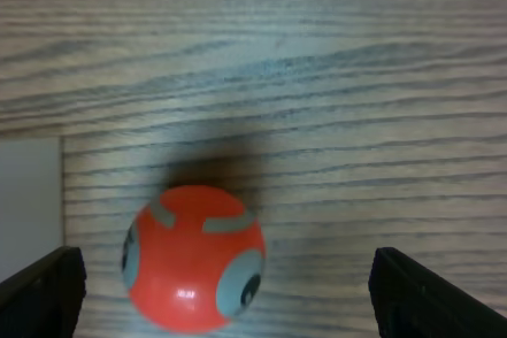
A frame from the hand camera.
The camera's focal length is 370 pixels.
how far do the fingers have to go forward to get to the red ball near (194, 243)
3.1 centimetres
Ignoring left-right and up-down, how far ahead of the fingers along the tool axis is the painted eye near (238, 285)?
2.6 centimetres
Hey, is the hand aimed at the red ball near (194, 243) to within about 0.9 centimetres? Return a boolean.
false
